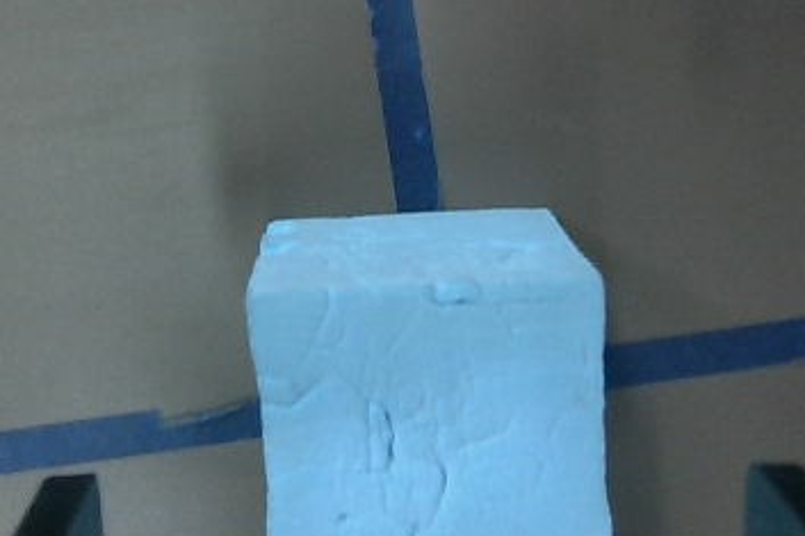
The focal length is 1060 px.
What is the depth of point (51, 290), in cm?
23.0
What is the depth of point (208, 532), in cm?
23.5
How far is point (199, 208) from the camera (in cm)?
22.7
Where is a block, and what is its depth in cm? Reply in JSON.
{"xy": [432, 420], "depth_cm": 17.1}
